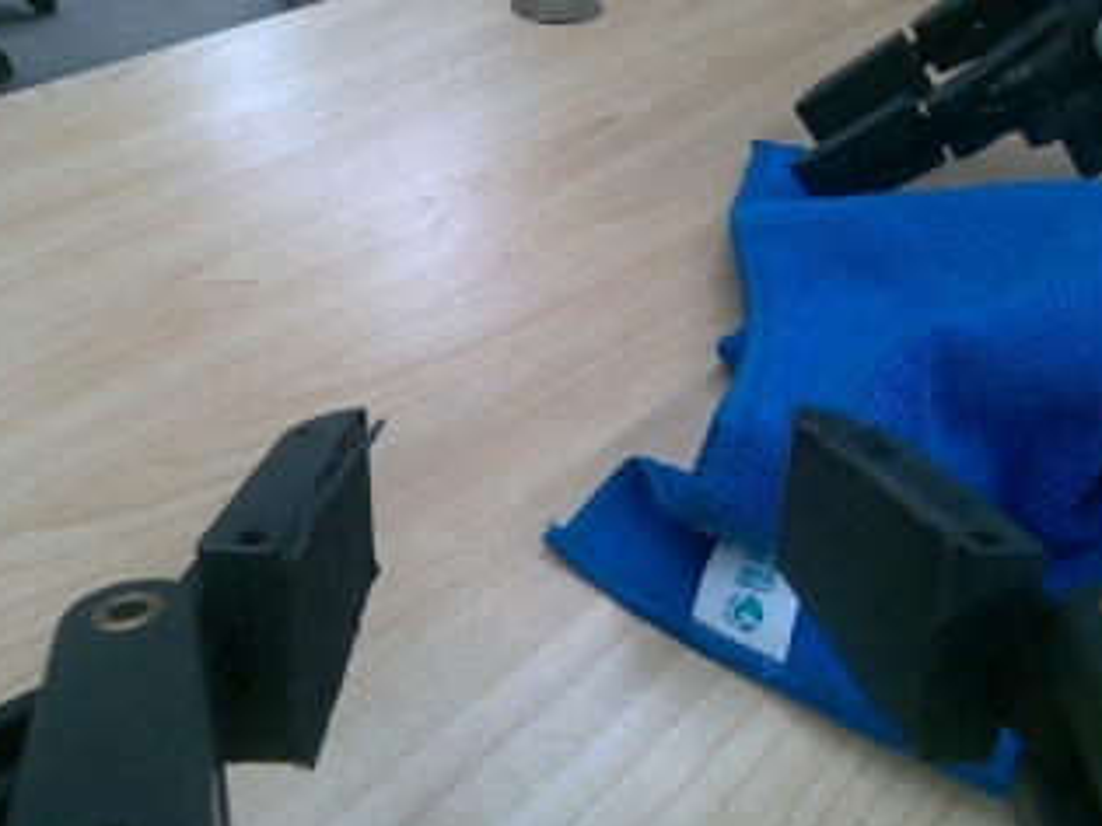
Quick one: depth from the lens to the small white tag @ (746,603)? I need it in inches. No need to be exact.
6
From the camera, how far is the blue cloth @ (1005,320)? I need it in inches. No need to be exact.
6
